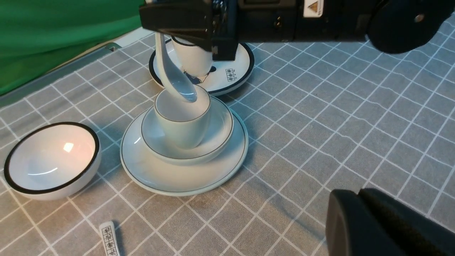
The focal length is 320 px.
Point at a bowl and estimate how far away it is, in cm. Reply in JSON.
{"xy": [52, 162], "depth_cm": 42.4}
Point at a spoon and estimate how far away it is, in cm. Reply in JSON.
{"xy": [177, 84], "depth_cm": 38.0}
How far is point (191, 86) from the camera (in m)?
0.411
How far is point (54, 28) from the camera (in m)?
0.572
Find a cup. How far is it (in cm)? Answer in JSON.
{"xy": [183, 116], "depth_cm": 41.9}
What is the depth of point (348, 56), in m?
0.622
